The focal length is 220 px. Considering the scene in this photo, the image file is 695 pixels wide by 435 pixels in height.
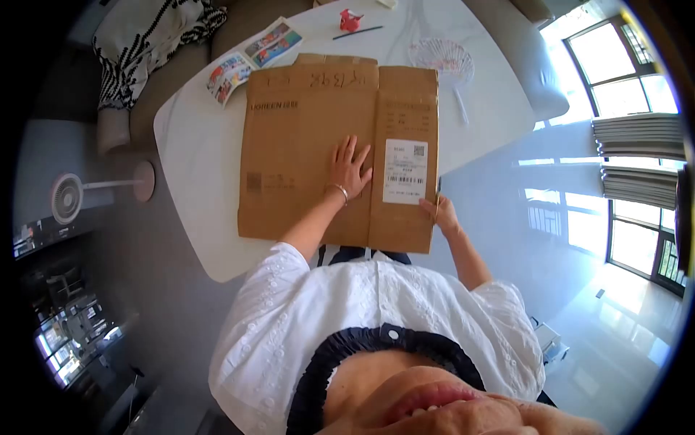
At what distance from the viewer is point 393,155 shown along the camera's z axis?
1.672 ft

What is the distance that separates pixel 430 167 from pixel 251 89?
1.744ft

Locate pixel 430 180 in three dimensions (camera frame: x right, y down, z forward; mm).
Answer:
(182, -92, 502)

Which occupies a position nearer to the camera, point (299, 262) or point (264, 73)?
point (299, 262)

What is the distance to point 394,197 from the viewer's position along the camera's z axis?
1.712 ft

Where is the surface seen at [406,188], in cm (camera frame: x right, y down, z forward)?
(12.5, -7.3, 51.4)

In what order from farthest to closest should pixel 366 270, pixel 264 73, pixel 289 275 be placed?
pixel 264 73 → pixel 366 270 → pixel 289 275

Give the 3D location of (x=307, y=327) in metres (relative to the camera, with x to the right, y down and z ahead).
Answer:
(-0.045, 0.102, 0.189)

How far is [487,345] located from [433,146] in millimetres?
445

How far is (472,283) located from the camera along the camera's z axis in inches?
14.90

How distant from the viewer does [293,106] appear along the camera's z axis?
506 millimetres

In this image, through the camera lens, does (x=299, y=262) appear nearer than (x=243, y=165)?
Yes

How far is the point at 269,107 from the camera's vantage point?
0.510 m

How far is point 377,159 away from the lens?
0.519 m

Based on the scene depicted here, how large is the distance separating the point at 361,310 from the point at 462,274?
293 mm

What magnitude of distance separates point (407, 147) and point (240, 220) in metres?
0.482

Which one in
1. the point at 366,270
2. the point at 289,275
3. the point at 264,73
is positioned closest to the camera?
the point at 289,275

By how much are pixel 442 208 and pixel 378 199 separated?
0.503ft

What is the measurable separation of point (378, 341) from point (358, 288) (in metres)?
0.074

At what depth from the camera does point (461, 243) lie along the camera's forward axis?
43.1cm

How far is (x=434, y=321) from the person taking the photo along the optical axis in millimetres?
208

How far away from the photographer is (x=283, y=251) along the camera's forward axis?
31.1 cm

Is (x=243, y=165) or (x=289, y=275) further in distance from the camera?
(x=243, y=165)
